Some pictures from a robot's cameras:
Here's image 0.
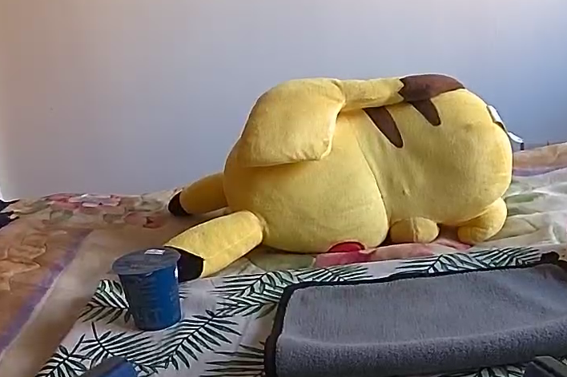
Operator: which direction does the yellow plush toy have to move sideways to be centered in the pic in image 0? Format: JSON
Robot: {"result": "left"}
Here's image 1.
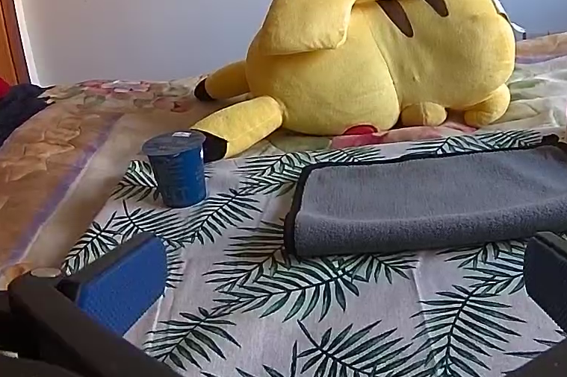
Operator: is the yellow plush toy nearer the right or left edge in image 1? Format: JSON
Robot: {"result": "right"}
